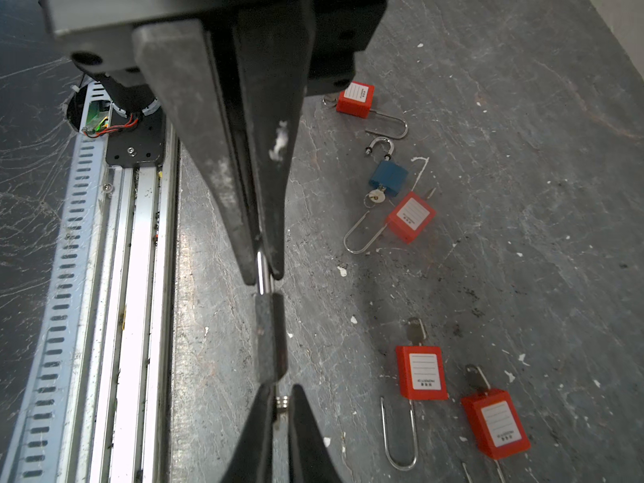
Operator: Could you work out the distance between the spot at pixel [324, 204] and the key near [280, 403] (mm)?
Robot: They're about 281 millimetres apart.
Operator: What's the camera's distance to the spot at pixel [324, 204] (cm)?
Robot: I'd estimate 34.8 centimetres.
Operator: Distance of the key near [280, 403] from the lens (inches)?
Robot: About 3.2 inches.
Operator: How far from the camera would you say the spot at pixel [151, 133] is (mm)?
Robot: Somewhere near 334 millimetres.
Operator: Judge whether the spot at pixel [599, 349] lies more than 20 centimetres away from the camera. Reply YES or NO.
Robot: YES
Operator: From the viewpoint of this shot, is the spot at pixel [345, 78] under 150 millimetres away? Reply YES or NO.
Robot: YES
